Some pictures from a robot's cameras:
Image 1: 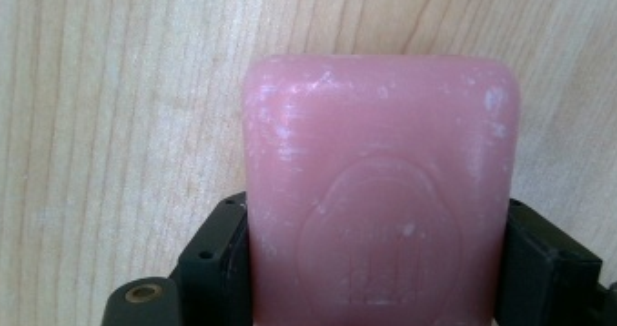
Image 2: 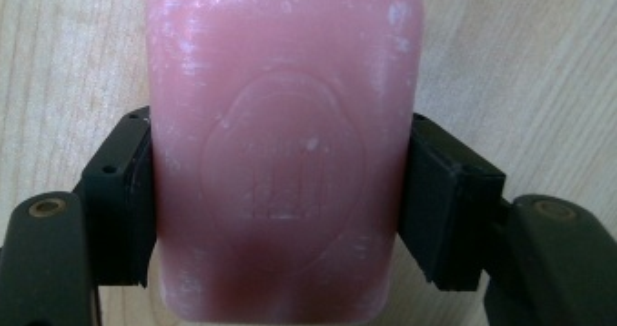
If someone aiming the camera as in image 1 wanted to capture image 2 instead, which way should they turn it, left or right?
right
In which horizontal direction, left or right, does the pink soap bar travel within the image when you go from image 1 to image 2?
left
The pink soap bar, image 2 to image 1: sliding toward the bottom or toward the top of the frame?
toward the bottom
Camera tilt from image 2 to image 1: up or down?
up
